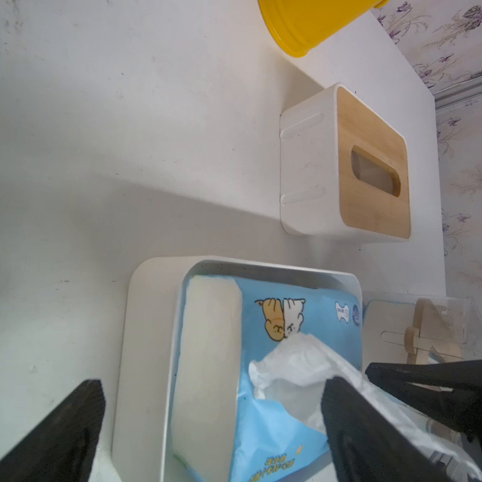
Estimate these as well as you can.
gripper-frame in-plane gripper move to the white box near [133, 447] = left by 41 mm, down by 59 mm
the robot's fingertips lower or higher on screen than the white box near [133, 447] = higher
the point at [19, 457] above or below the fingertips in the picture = below
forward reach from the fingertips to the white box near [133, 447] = 13 mm
